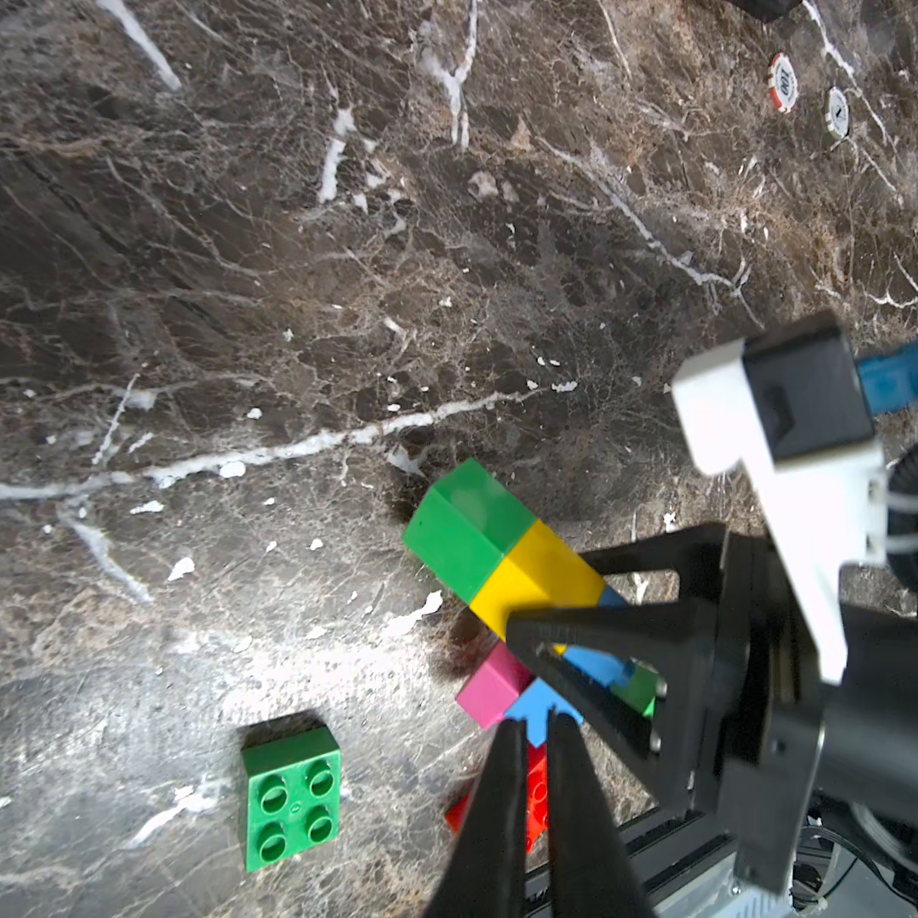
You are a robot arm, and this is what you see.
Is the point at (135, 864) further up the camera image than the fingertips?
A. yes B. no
B.
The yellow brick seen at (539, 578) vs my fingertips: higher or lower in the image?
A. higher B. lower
A.
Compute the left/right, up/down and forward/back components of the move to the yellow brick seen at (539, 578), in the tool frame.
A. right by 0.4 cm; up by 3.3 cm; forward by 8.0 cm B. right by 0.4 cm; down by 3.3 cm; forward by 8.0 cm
B.
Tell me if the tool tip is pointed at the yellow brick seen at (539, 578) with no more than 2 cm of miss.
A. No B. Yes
A.
